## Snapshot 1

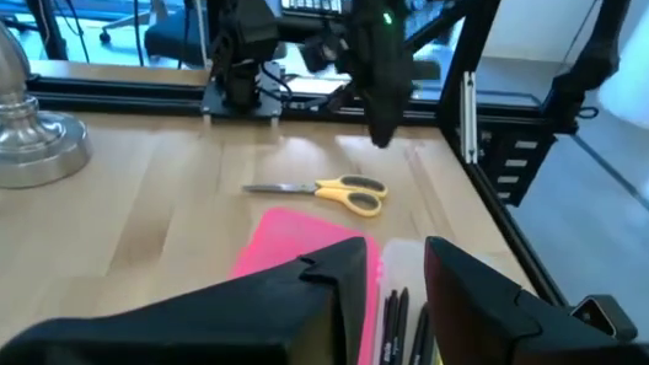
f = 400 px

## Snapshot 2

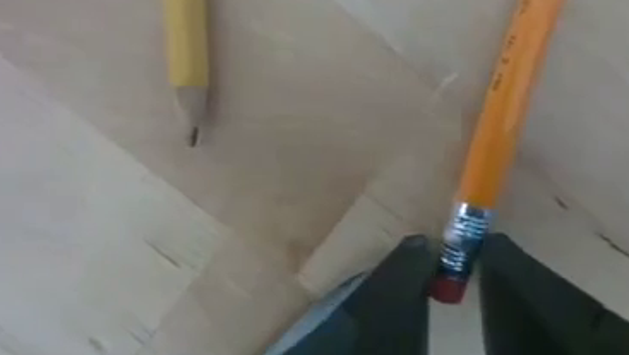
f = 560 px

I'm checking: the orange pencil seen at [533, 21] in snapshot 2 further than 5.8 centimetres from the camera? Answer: yep
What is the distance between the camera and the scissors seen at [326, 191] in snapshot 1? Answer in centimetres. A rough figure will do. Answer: 54
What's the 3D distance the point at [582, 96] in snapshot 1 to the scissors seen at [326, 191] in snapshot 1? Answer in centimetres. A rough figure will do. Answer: 54
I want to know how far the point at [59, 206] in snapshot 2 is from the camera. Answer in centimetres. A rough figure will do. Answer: 11
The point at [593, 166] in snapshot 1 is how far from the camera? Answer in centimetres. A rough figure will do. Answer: 229
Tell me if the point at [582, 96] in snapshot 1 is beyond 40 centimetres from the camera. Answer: yep
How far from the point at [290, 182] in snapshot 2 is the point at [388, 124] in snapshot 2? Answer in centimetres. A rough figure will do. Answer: 2
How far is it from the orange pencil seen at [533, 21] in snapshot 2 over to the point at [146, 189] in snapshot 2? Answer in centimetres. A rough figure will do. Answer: 7
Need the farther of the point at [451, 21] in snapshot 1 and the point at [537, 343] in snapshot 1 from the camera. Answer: point at [451, 21] in snapshot 1
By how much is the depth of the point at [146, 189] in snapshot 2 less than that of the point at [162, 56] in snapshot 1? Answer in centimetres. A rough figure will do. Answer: 169
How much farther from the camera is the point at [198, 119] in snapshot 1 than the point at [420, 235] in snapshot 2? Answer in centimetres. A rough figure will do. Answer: 56
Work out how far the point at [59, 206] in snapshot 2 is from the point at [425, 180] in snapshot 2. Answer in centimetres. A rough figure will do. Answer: 7
